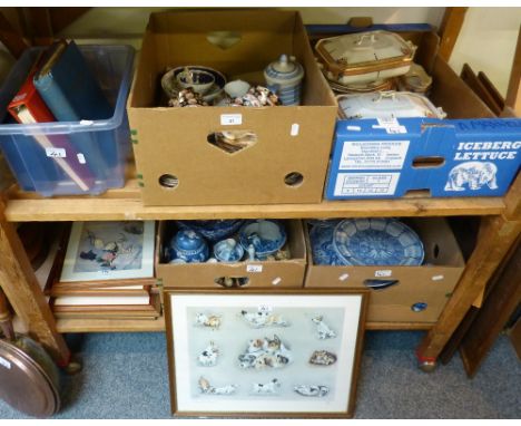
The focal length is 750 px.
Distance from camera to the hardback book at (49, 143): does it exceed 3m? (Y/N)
N

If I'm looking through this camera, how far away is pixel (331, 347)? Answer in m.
2.01m

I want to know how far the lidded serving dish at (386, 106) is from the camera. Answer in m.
1.73m

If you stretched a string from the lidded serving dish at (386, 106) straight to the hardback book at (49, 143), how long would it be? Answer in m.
0.75m

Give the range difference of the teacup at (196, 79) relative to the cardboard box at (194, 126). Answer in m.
0.27m

